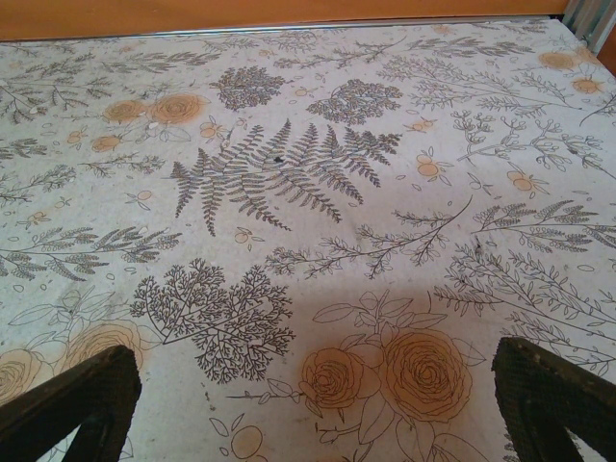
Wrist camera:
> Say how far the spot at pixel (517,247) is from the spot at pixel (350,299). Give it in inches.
3.8 inches
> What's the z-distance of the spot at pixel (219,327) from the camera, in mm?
Around 179 millimeters.
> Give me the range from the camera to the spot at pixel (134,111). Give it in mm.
Roughly 287 millimeters.
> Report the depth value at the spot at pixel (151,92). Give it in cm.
About 30.1 centimeters from the camera.
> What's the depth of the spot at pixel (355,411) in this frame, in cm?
Close to 15.5 centimeters.
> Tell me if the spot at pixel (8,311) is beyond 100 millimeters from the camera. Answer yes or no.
Yes.
